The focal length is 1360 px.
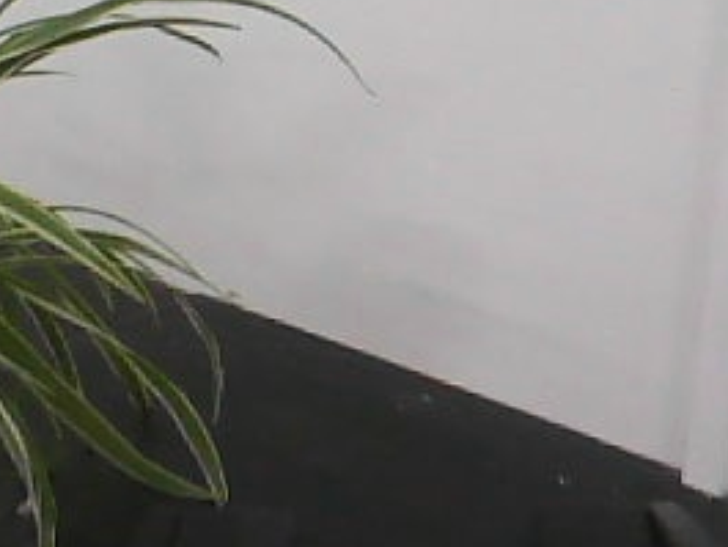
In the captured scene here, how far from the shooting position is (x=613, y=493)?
81.3cm

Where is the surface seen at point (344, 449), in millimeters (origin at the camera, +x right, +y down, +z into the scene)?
(-11, 109, 844)

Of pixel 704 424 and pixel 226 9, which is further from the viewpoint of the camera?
pixel 226 9

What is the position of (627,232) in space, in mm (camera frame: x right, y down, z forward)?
(156, -24, 796)

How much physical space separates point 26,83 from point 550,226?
19.80 inches

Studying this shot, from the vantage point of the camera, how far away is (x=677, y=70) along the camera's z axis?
74.6cm

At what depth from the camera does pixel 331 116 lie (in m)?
0.92

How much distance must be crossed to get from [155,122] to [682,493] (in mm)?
480

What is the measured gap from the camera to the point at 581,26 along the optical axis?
2.542 feet

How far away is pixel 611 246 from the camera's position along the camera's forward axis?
2.648ft

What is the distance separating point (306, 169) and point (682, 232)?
0.28 m

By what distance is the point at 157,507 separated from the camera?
780 millimetres

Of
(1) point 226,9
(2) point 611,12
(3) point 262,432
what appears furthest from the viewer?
(1) point 226,9

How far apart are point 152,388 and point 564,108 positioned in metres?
0.29

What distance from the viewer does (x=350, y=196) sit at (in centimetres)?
92.6

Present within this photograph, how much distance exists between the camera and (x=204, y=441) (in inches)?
31.60

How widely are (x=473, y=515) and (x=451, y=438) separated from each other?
0.295 ft

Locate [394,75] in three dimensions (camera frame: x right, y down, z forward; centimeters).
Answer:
(2.0, -12.7, 87.0)

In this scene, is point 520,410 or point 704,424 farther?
point 520,410

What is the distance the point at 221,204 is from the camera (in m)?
1.01

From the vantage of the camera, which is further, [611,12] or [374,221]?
[374,221]

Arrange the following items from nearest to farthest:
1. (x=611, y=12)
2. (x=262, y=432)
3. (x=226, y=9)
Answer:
(x=611, y=12), (x=262, y=432), (x=226, y=9)

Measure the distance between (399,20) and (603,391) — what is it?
0.27 m
